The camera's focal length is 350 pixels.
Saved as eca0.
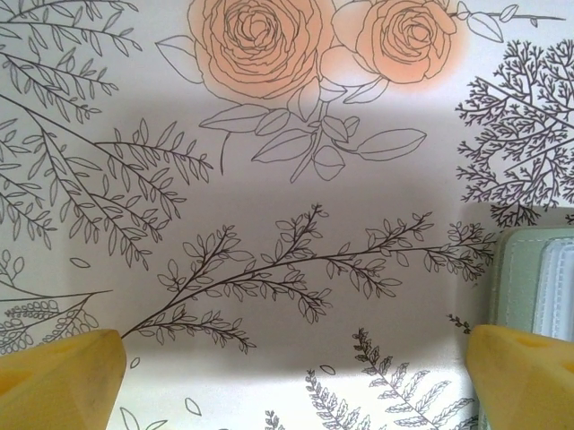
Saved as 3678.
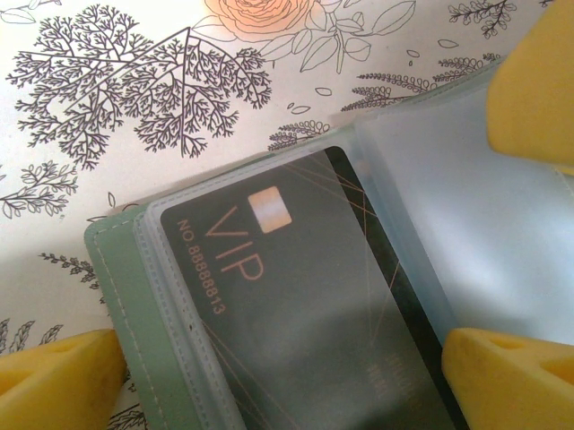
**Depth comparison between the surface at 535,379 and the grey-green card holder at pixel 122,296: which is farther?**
the grey-green card holder at pixel 122,296

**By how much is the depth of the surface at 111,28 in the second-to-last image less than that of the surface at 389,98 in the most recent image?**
2.0 cm

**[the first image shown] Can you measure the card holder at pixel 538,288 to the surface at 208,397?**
10.3 cm

